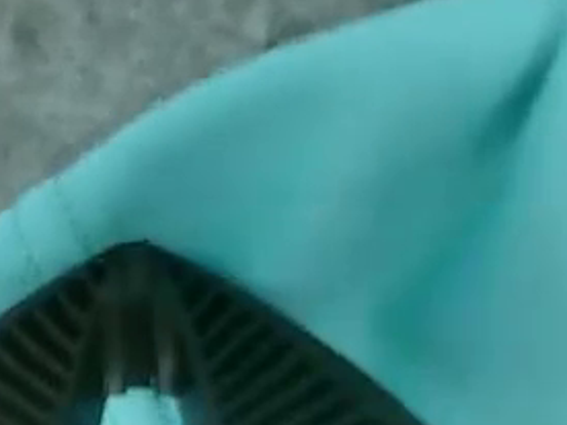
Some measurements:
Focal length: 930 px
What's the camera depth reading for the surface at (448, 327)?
12.0 cm
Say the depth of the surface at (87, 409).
10.8 cm
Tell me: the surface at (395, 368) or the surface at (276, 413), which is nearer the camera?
the surface at (276, 413)
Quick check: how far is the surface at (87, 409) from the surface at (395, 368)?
4.0 cm
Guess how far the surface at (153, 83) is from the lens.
11.6 cm
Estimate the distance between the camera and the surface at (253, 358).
10.6 cm
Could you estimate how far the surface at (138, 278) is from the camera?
11.6 cm
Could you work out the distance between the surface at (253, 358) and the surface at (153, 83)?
3.7 cm
